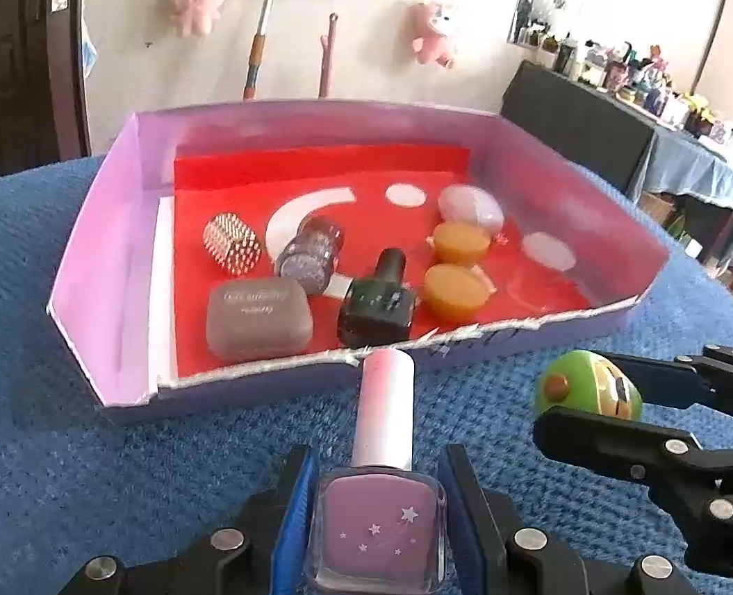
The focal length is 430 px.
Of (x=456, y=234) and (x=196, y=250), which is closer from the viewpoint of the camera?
(x=196, y=250)

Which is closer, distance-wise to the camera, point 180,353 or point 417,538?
point 417,538

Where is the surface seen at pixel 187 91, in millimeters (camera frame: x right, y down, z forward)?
(-549, -652, 1145)

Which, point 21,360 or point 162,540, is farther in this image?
point 21,360

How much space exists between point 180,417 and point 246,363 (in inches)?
1.52

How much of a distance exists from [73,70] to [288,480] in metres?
0.783

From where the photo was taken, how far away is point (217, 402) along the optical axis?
0.158 m

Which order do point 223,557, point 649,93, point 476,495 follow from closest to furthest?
1. point 223,557
2. point 476,495
3. point 649,93

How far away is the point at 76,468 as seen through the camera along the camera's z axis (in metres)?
0.138

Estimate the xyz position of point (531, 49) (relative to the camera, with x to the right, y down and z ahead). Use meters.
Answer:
(0.626, -0.986, 1.383)

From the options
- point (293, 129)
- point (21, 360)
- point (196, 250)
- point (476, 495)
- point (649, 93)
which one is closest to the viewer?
point (476, 495)

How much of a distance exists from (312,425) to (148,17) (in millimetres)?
1327

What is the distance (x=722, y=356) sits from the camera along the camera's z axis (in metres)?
0.143

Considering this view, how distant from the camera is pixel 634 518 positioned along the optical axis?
153mm

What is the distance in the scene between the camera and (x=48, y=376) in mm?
168

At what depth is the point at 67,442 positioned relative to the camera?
145 mm

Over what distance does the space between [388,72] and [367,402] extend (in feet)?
4.695

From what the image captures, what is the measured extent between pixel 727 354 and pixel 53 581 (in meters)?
0.294

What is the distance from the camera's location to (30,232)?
253 mm

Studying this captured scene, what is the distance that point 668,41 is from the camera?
145.5 centimetres

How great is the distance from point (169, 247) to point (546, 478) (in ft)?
0.824

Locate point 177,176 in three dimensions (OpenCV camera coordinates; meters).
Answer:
(-0.142, -0.094, 0.294)

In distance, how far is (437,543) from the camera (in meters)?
0.093
